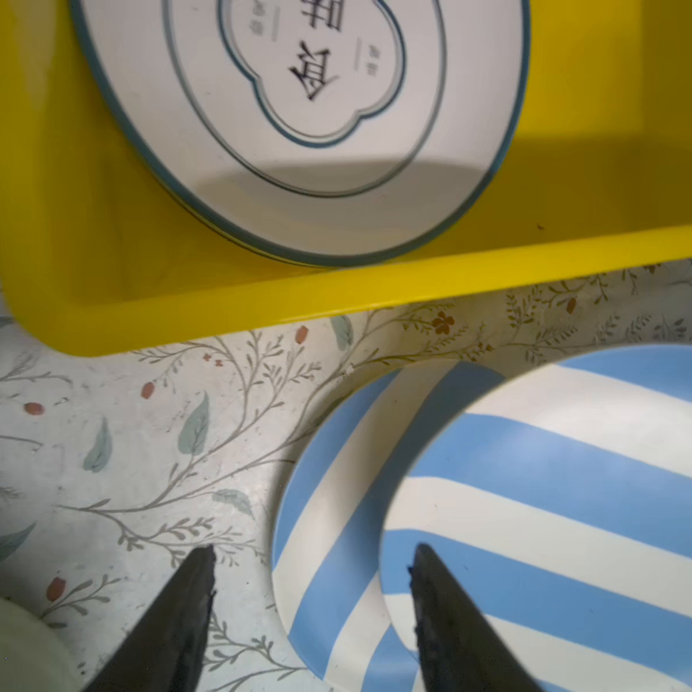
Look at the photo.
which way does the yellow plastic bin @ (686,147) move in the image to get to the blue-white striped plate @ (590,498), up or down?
down
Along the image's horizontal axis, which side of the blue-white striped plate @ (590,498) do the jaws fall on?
left
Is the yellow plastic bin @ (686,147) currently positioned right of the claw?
yes
